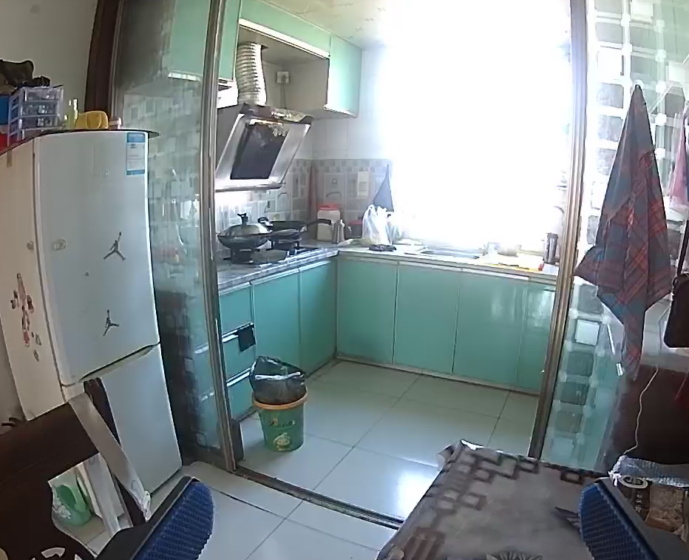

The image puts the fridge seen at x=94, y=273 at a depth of 1.4 metres.
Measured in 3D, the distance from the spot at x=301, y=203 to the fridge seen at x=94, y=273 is 2.2 metres.
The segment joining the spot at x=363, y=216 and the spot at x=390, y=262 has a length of 0.7 metres.
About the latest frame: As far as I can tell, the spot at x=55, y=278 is 1.3 metres from the camera.
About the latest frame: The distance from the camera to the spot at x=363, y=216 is 3.4 metres.
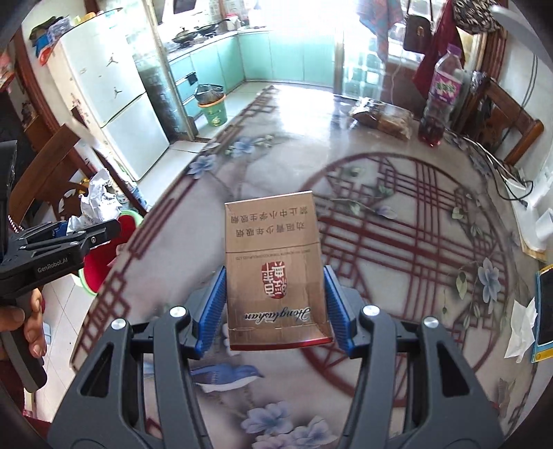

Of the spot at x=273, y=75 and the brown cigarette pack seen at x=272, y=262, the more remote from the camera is the spot at x=273, y=75.
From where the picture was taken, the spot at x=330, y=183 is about 0.3 metres away.
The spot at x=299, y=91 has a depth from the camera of 0.5 metres.
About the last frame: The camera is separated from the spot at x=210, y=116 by 1.7 metres.
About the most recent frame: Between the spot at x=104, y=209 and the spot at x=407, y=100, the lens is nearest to the spot at x=104, y=209.
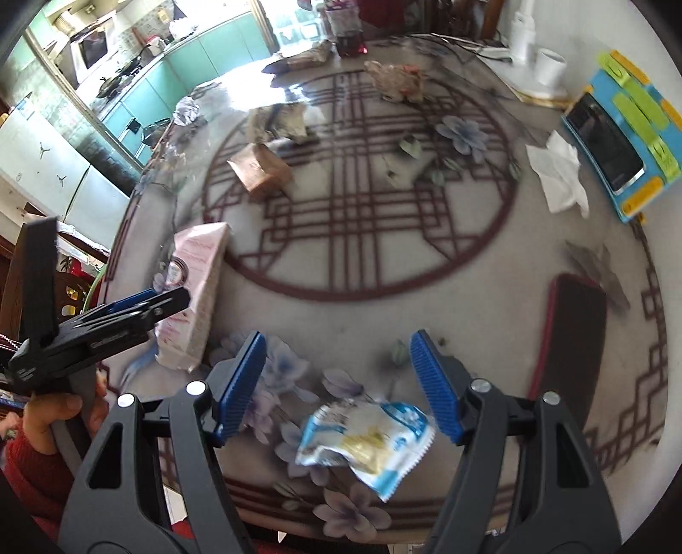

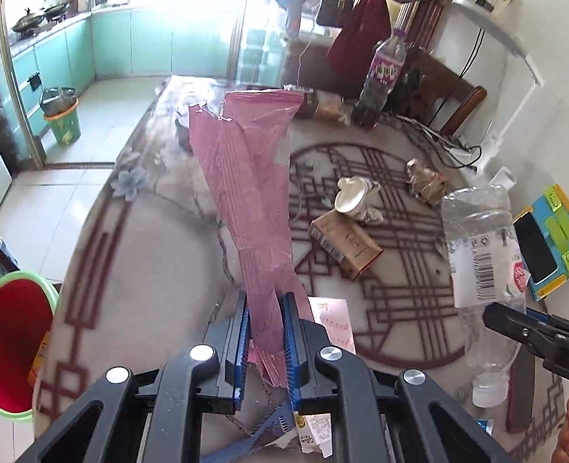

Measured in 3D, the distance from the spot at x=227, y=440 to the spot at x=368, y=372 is 0.2 metres.
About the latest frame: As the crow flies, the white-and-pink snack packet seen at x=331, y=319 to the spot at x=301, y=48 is 1.1 metres.
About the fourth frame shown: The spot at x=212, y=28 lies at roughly 1.8 metres from the camera.
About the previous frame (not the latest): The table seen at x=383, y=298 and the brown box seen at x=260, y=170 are 0.2 metres apart.
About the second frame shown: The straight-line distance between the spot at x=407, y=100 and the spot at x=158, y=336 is 1.1 metres.
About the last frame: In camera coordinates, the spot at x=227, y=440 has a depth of 0.2 metres.
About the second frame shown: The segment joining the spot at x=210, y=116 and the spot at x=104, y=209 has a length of 1.9 metres.
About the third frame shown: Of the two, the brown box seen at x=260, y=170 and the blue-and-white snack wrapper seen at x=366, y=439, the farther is the brown box.
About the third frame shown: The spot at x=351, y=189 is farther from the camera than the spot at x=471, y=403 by 0.2 metres.
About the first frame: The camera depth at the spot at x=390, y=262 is 2.8 metres.
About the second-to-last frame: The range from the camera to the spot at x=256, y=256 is 0.3 metres.
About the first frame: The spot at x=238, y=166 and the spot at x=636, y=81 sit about 2.2 metres from each other.
